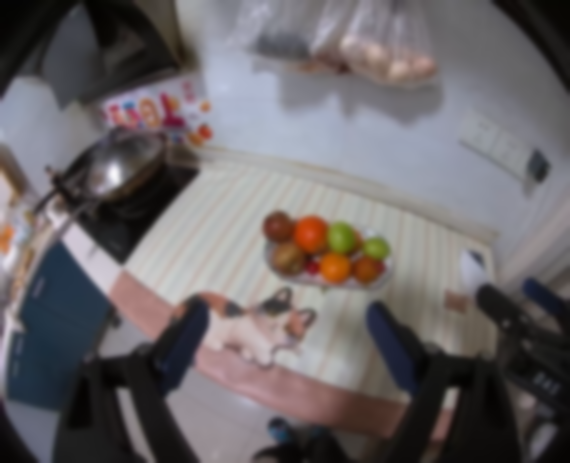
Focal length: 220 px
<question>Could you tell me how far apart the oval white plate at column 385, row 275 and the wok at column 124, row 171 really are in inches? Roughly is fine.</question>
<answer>27 in</answer>
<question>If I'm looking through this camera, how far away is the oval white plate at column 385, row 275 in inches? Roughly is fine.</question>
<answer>16 in</answer>
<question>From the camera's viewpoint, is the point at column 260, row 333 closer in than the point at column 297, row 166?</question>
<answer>yes</answer>
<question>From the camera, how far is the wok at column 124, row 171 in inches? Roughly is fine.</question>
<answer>17 in</answer>
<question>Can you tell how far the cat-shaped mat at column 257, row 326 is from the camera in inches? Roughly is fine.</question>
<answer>15 in</answer>
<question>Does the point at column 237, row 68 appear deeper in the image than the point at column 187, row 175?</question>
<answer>no</answer>
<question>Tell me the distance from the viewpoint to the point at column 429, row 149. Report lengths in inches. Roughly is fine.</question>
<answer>15 in</answer>
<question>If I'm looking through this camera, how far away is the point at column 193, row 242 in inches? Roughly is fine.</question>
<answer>20 in</answer>
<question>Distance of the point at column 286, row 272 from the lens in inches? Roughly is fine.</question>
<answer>16 in</answer>
